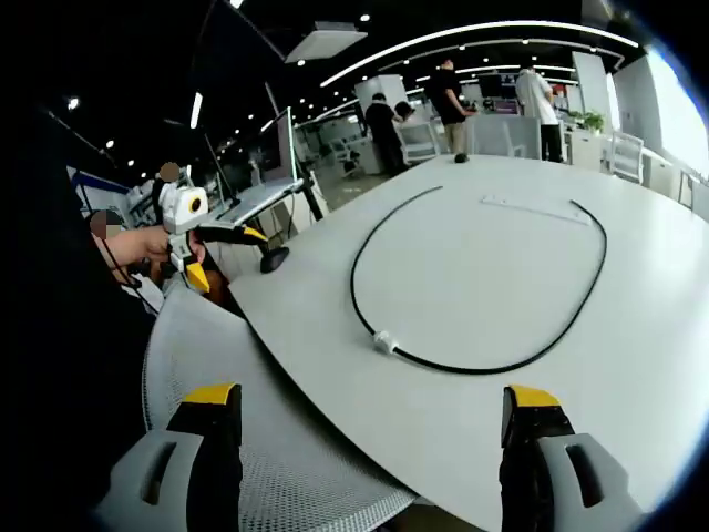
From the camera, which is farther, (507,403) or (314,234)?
(314,234)

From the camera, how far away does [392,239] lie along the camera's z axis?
50.0 centimetres

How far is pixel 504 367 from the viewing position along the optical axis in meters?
0.208

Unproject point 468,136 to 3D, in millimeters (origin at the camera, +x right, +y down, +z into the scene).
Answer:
(562, -751, 1025)

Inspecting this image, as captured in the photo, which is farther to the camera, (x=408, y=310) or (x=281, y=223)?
(x=281, y=223)

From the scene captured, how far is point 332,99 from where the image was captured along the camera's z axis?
169.74 inches

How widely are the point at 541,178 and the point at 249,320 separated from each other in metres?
0.927

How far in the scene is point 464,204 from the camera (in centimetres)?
54.9

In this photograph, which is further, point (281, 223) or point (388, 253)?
point (281, 223)

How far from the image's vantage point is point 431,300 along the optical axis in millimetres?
326

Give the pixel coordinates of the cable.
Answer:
(487,370)

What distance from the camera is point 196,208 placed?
0.918ft

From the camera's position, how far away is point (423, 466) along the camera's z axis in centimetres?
15.7

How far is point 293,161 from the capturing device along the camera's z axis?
610mm

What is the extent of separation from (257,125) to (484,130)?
4.891m

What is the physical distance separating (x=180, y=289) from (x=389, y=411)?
383 mm

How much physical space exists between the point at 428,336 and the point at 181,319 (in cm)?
35.9

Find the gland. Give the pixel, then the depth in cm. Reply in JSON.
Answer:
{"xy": [382, 343], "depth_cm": 28.1}

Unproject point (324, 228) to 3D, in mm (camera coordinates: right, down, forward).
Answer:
(-118, -136, 674)
